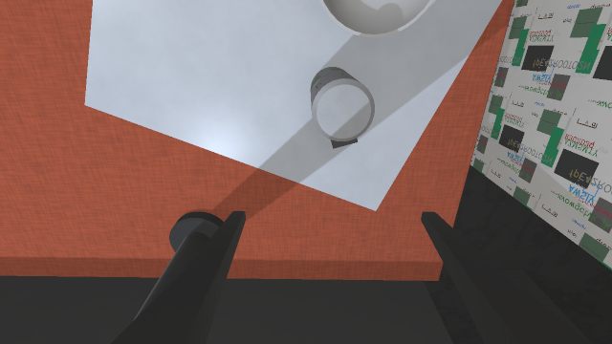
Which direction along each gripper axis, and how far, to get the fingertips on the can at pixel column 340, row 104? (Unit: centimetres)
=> 1.2cm to the right, then 3.3cm up, then 11.0cm forward
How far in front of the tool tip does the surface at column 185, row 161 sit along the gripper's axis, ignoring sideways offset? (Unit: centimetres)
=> 23.9cm
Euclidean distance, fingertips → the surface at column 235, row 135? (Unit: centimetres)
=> 26.9cm
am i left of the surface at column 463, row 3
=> yes
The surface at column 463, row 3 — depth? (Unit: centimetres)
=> 31.6cm
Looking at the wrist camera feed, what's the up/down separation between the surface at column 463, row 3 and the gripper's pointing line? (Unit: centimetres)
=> 11.8cm up
